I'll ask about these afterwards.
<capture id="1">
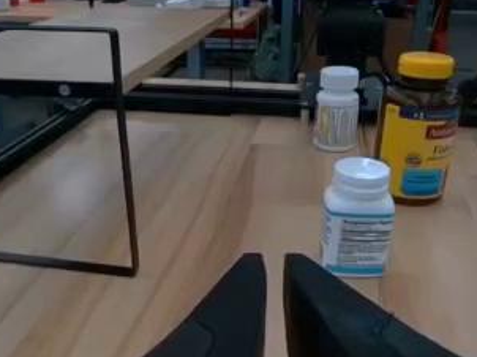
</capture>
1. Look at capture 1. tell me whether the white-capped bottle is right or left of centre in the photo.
right
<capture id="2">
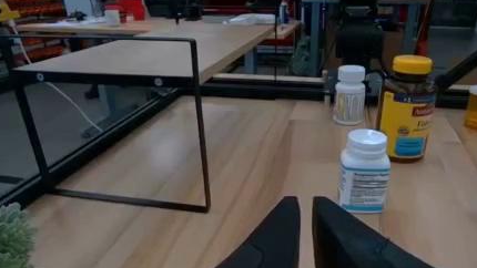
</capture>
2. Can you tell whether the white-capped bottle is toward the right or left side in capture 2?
right
